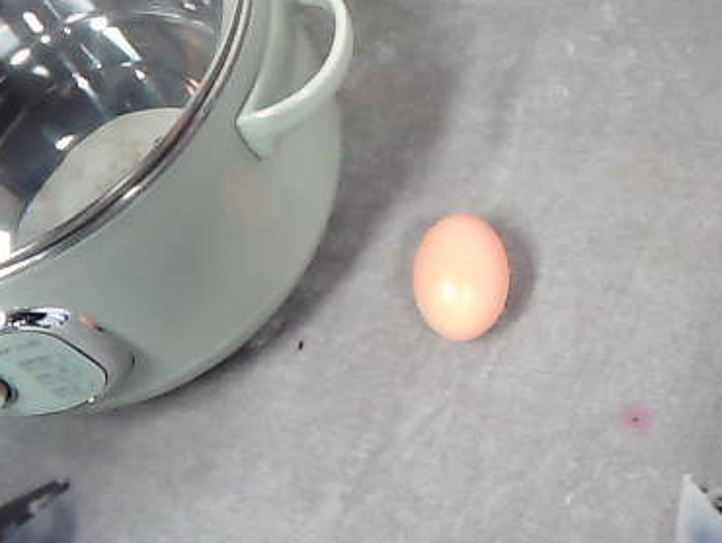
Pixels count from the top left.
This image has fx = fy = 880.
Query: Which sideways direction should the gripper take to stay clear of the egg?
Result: Left
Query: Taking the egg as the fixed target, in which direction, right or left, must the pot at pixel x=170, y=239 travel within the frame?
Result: Right
